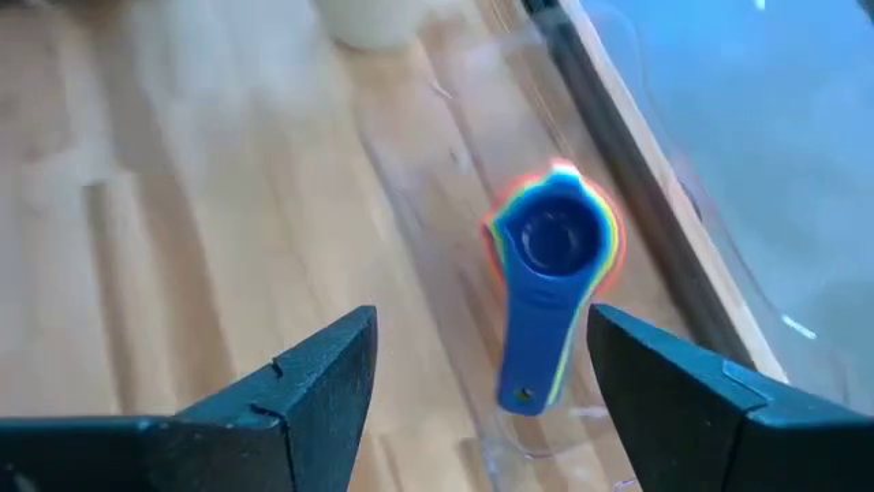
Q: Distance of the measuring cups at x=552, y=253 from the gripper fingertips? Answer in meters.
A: Roughly 0.150 m.
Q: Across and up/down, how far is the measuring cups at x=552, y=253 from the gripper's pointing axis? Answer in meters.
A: Right: 0.050 m, down: 0.035 m.
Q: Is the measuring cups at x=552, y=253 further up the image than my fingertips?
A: Yes.
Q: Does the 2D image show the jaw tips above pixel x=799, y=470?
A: Yes.
